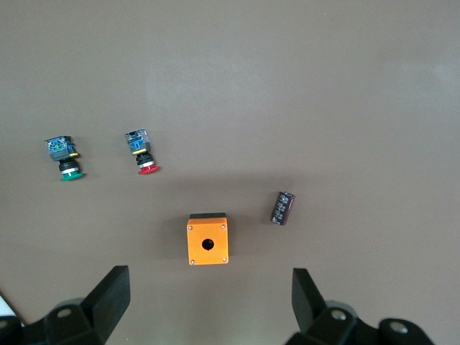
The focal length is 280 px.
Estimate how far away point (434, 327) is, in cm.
63.6
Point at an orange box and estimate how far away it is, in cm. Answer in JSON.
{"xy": [206, 228], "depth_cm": 49.7}
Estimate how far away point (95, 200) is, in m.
0.538
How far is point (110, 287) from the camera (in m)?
0.126
